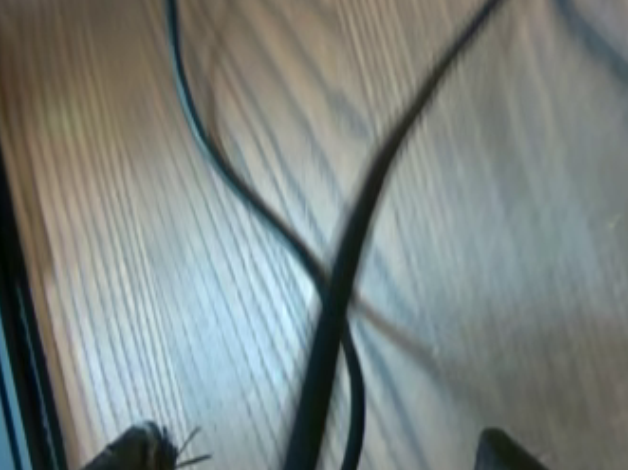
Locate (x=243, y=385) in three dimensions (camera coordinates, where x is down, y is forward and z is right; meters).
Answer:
(0.064, 0.261, -0.029)

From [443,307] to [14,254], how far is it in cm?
23.2

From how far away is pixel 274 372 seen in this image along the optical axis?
9.95 inches

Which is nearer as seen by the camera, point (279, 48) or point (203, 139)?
point (279, 48)

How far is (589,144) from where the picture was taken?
0.193 meters

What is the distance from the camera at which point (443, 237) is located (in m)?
0.216

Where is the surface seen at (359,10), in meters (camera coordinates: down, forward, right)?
(-0.084, 0.230, 0.017)

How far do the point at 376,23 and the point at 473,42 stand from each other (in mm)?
38

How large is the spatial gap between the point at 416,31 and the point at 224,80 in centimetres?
8.6

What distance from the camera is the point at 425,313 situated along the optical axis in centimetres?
22.0

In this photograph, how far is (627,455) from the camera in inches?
7.46

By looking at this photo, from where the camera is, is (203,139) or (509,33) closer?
(509,33)

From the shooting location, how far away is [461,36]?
211mm

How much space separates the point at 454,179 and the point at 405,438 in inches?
3.80

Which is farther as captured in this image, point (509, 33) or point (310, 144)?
point (310, 144)

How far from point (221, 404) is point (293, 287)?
0.211ft

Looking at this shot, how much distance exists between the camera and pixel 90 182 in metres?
0.302

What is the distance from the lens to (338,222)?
23.7cm

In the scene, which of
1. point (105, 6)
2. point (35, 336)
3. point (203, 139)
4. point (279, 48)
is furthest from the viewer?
point (35, 336)

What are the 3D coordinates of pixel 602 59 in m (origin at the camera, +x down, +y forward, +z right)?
(-0.055, 0.190, 0.091)

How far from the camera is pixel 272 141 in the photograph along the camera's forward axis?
250 millimetres

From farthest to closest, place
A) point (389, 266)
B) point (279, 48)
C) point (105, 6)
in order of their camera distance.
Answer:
point (105, 6), point (279, 48), point (389, 266)

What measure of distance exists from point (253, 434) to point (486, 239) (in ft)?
0.419
